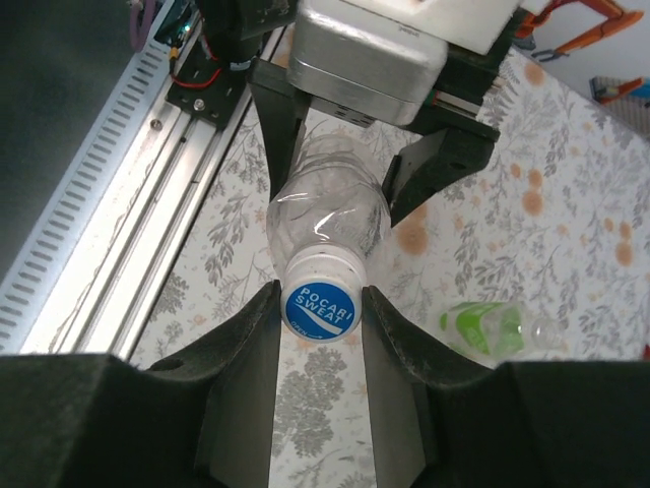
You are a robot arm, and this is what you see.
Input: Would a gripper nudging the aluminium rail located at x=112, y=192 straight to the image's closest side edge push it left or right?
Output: left
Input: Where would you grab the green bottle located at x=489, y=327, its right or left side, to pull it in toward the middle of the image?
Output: left
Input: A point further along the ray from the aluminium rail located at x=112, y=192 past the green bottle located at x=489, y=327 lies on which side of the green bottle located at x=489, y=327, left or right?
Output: right
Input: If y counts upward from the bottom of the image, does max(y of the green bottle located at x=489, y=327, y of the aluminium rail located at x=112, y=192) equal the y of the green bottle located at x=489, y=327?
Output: no
